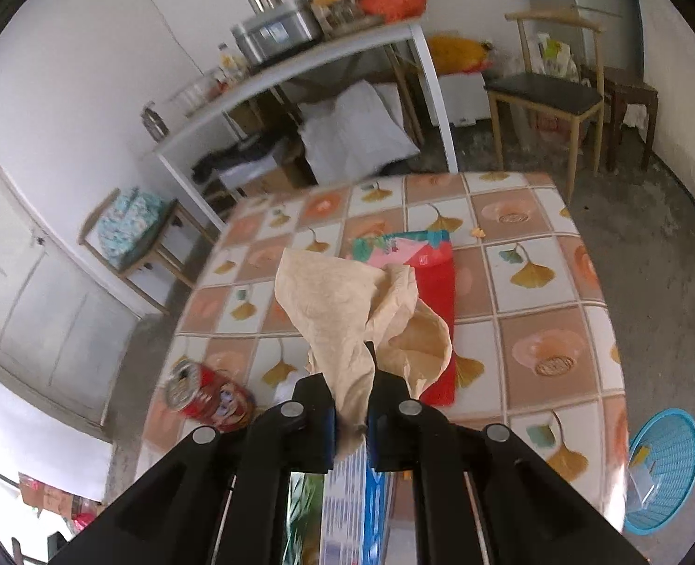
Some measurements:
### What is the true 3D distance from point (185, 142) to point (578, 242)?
203.8 cm

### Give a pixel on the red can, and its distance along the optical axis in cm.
(210, 396), 24.3 cm

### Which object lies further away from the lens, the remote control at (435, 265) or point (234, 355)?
I can't spot any remote control.

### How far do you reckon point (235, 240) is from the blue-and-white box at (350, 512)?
52.6 cm

